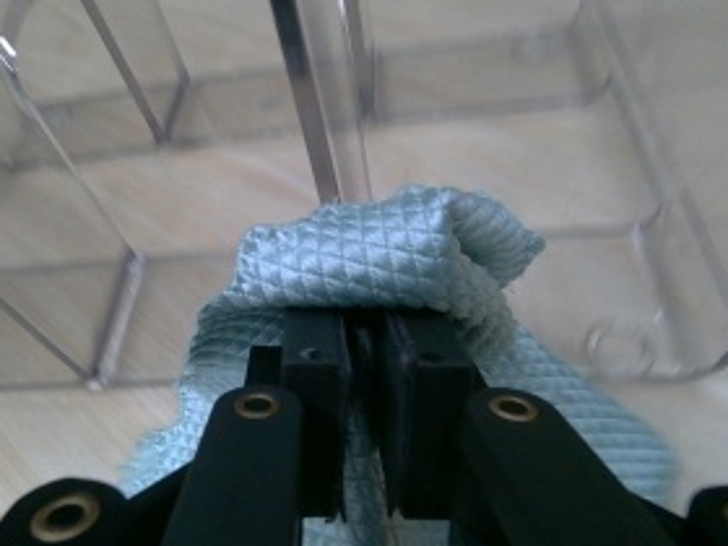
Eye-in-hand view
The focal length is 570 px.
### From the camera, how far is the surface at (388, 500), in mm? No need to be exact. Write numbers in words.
Eighty-one millimetres.

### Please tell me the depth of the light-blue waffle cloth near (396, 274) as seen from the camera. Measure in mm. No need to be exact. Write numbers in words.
Eighty-nine millimetres.

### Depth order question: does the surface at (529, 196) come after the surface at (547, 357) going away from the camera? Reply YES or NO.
YES.

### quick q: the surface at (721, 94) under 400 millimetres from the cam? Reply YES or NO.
YES.

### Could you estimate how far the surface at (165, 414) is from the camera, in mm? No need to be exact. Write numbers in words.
One hundred fifty-one millimetres.

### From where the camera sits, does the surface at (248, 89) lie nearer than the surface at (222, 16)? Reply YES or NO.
YES.

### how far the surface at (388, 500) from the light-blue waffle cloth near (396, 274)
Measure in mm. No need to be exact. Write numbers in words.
Thirty-three millimetres.

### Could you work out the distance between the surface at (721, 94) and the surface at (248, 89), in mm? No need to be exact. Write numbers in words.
One hundred sixty-seven millimetres.

